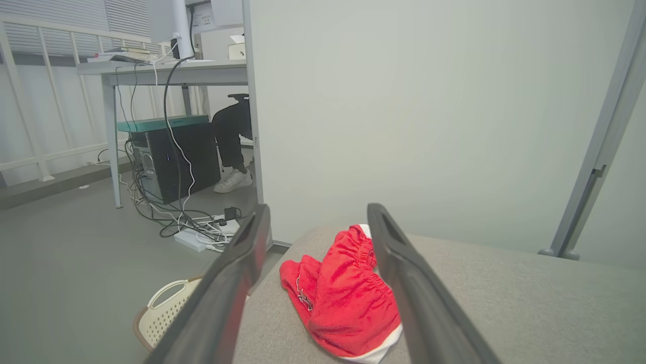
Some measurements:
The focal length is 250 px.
Of the garment seen at (342, 298) and the surface at (128, 342), the one sitting further away is the surface at (128, 342).
The surface at (47, 153) is at a depth of 1.807 meters.
The image puts the surface at (257, 343) at a depth of 0.306 meters.
The surface at (131, 190) and the surface at (452, 216) differ in depth, and the closer of them is the surface at (452, 216).
